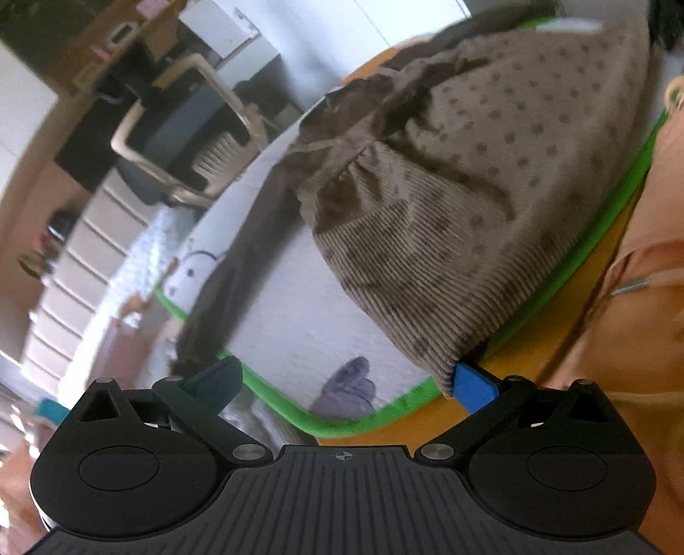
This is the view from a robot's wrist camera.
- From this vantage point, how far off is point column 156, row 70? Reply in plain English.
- It's 80.1 centimeters away.
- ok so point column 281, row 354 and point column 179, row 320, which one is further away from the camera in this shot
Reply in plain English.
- Looks like point column 179, row 320.
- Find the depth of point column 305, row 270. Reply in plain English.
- Close to 31.6 centimeters.
